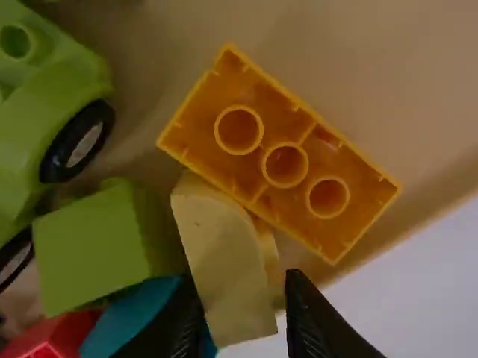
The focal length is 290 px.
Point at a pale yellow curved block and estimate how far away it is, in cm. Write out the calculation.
Pixel: (216, 227)
Edges: (201, 178), (251, 339)
Size in the image = √((251 − 201)² + (339 − 178)²) = 169 px
Real size ≈ 5.0 cm
Depth = focal length × real size / size in the image = 290 × 5.0 / 169 = 8.6 cm
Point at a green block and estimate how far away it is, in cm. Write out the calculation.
Pixel: (112, 240)
Edges: (86, 198), (117, 290)
Size in the image = √((117 − 86)² + (290 − 198)²) = 97 px
Real size ≈ 2.8 cm
Depth = focal length × real size / size in the image = 290 × 2.8 / 97 = 8.4 cm
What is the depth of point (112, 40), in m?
0.091
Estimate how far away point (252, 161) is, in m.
0.084
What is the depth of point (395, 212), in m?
0.112
